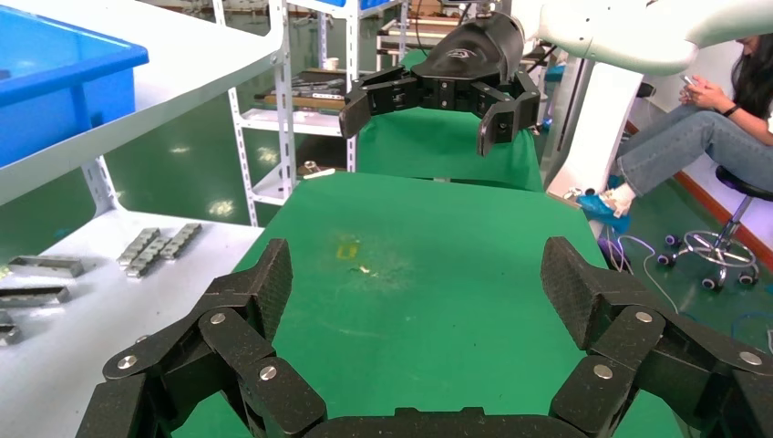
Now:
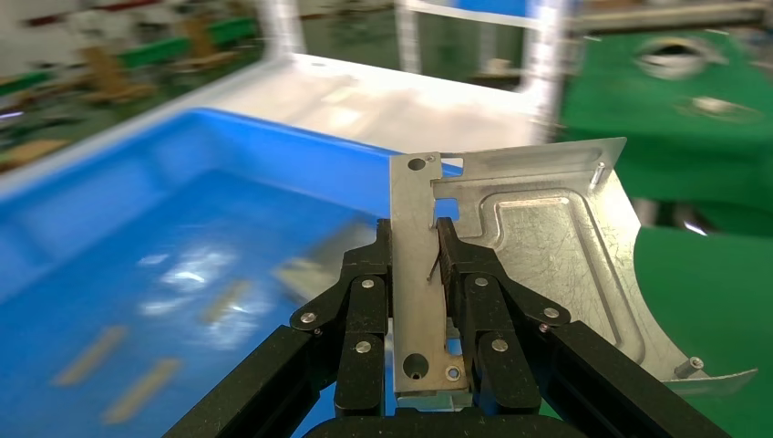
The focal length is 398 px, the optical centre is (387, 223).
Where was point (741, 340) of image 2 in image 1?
[436, 246]
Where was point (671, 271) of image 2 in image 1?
[404, 203]
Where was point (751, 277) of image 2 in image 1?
[460, 206]
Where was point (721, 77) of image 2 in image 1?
hidden
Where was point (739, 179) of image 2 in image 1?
[502, 158]
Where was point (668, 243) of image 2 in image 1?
[411, 185]
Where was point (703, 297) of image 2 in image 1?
[421, 219]
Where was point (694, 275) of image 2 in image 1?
[420, 205]
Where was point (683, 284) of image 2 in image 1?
[410, 211]
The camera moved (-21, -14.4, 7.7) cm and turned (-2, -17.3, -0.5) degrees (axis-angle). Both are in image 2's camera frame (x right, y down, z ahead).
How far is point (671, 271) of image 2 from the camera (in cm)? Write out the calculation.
In image 1: (404, 203)
Lens distortion: small
Corrected for the turn = (404, 203) rotated by (2, 17.3, 0.5) degrees = (530, 188)
Parallax in x = 530 - 671 = -141 px
Pixels from centre = 530 - 387 = 143 px
Depth = (focal length × move right - pixels from centre × move ahead) / parallax = (398 × (-21) - 143 × 7.7) / (-141) = (-8358 - 1101.1) / (-141) = -9459.1 / (-141) = 67.1 cm
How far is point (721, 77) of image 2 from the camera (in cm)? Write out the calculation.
In image 1: hidden, so can't triangulate
Depth ≈ 141.5 cm
